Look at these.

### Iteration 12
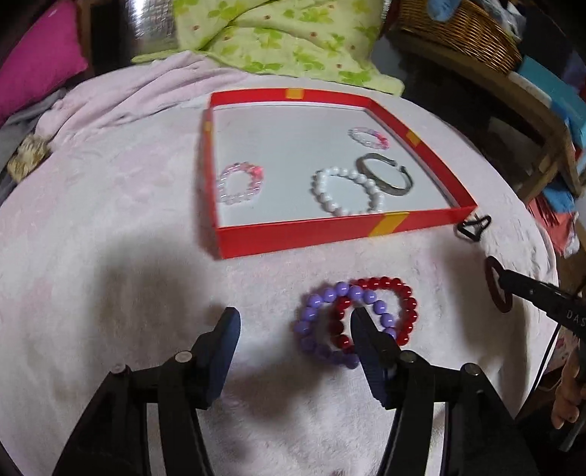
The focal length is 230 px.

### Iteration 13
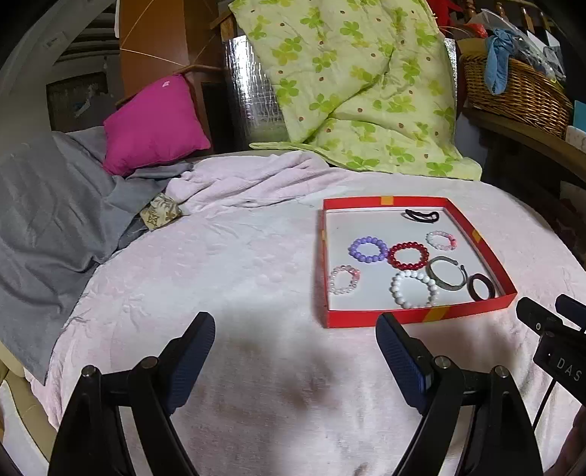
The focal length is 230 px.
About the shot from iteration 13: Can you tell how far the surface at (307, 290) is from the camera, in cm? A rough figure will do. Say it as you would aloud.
thirty centimetres
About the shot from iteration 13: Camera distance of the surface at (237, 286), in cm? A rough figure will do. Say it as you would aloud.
thirty-one centimetres
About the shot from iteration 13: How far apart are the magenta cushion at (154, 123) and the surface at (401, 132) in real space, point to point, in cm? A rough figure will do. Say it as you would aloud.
eighty-five centimetres
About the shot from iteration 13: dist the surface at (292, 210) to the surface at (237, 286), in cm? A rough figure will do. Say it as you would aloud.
twenty-three centimetres
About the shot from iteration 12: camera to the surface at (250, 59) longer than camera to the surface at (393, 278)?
yep
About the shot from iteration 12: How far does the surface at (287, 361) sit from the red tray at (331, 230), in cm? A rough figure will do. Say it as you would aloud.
nine centimetres
